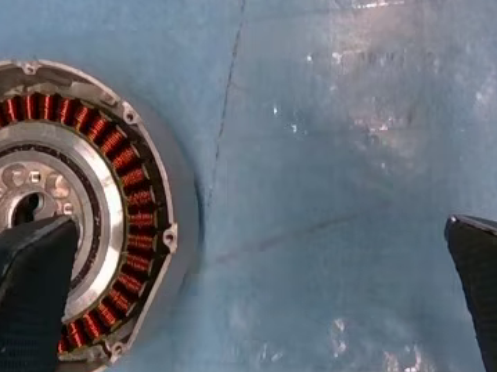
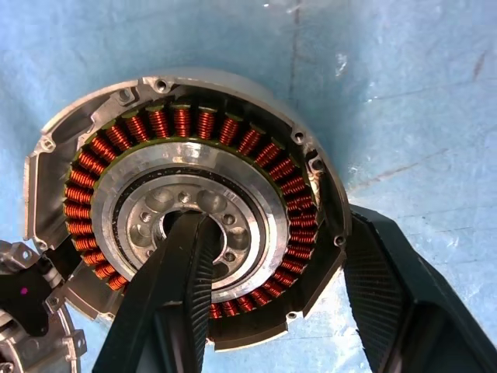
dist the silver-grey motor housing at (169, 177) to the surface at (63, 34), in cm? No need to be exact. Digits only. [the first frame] 8
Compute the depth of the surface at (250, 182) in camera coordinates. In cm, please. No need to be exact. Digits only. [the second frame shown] 9
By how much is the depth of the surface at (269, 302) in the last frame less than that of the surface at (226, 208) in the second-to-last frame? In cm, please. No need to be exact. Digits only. 7
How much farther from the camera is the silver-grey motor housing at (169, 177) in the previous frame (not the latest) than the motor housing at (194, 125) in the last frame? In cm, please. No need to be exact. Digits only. 7
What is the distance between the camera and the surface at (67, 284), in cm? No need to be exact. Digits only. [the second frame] 10
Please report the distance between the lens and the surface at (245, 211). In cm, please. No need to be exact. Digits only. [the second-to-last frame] 18
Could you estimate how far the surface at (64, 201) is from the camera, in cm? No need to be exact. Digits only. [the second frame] 9
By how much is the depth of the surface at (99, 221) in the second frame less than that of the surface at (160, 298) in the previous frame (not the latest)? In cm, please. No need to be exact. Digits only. 6
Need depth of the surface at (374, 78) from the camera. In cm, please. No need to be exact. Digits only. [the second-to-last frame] 17
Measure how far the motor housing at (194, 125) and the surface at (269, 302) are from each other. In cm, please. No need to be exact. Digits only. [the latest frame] 7
